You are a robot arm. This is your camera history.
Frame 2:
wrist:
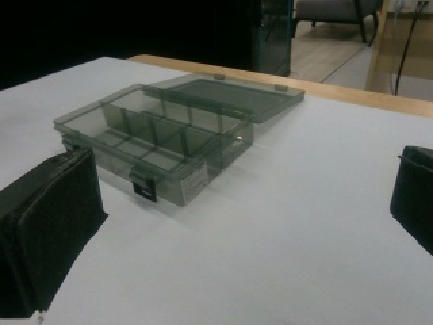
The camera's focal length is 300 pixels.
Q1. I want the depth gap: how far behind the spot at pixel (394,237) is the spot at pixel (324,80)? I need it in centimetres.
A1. 200.3 centimeters

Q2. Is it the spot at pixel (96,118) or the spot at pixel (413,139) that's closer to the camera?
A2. the spot at pixel (413,139)

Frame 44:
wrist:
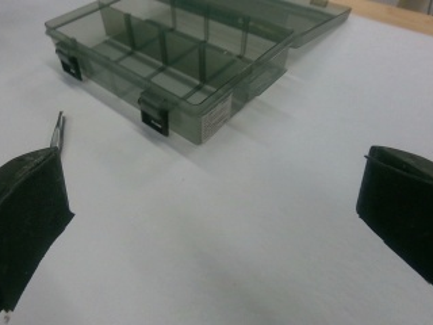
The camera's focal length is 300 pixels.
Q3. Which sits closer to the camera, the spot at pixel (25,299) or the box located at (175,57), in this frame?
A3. the spot at pixel (25,299)

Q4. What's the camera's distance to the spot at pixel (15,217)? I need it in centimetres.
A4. 6.1 centimeters

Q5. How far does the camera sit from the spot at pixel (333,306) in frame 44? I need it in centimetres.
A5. 15.7 centimeters

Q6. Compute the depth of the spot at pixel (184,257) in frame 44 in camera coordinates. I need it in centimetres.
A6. 17.1 centimeters

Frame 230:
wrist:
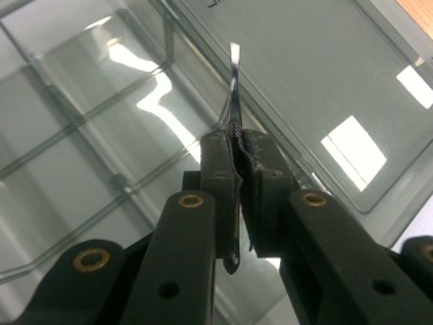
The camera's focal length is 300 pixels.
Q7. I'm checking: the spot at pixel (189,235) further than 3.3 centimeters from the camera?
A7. yes

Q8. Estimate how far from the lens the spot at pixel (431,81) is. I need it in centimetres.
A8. 19.7 centimeters

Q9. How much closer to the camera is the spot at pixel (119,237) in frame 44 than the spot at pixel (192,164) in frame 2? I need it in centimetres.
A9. 7.4 centimeters

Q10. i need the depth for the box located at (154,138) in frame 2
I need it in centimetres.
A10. 34.9 centimeters

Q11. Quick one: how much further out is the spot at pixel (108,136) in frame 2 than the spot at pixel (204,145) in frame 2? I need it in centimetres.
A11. 11.8 centimeters

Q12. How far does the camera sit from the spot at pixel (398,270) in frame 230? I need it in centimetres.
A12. 5.0 centimeters

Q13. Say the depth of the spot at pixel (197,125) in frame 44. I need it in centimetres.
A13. 20.8 centimeters

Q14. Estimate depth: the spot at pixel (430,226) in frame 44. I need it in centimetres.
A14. 7.2 centimeters

